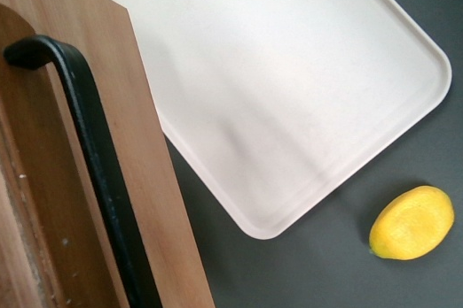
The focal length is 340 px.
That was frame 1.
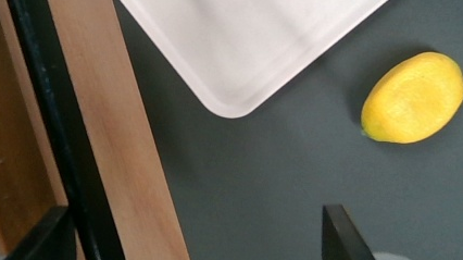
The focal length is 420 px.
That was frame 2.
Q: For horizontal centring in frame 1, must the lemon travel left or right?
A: Left.
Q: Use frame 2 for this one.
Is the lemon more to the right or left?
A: Right.
